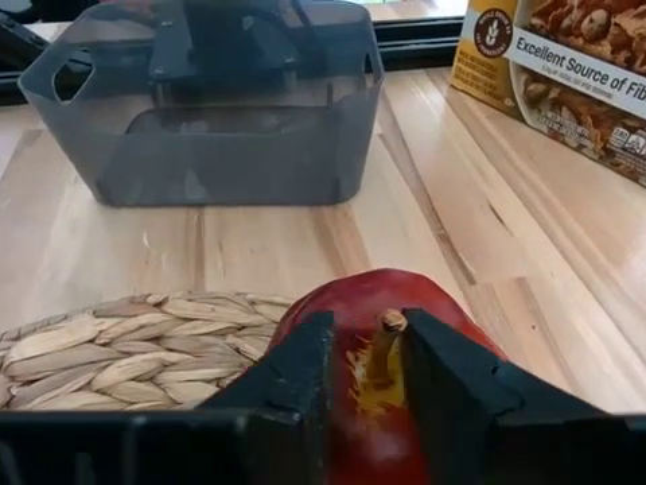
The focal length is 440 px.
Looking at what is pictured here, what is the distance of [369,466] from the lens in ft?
0.296

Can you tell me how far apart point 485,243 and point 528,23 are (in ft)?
0.585

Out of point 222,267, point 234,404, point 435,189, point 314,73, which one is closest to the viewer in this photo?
point 234,404

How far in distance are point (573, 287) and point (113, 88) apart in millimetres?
334

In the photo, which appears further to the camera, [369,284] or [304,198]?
[304,198]

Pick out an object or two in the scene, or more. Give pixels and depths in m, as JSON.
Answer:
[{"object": "apple", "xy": [366, 336], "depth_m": 0.106}]

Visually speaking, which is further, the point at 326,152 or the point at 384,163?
the point at 384,163

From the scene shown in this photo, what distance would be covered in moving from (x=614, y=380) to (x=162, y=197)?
0.878ft

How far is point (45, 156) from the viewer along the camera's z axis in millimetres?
323

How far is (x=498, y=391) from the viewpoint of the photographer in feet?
0.204

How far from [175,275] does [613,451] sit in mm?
234

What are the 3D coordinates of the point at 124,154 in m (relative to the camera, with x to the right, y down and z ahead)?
(-0.114, -0.051, 0.253)

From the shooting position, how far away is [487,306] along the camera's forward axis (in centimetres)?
23.0

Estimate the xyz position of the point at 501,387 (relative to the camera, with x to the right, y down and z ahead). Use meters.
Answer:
(0.026, 0.021, 0.063)

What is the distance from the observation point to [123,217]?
277mm

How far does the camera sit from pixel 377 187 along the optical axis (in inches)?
11.76

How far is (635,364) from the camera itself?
0.676ft

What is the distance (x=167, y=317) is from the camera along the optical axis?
0.213 meters
